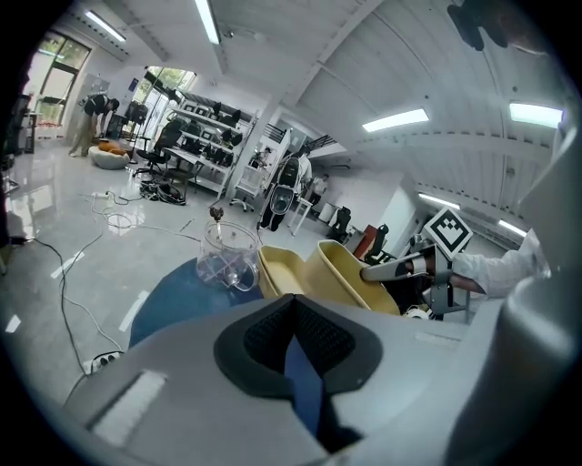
closer one? point (380,184) / point (356,166)
Answer in JSON.
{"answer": "point (380,184)"}
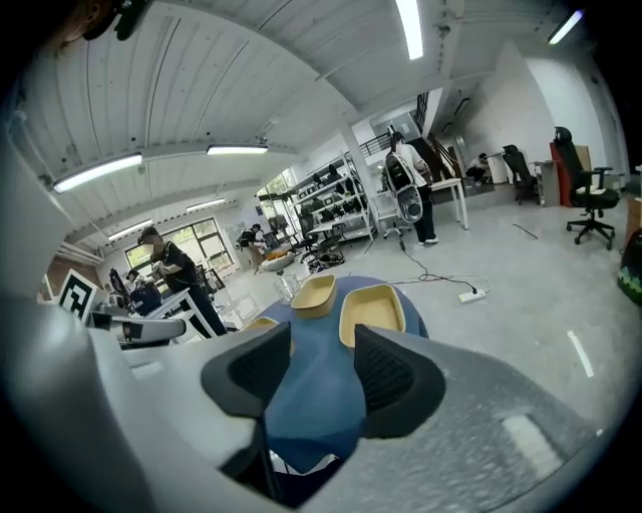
closer one? point (203,177) / point (335,367)
Answer in JSON.
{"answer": "point (335,367)"}
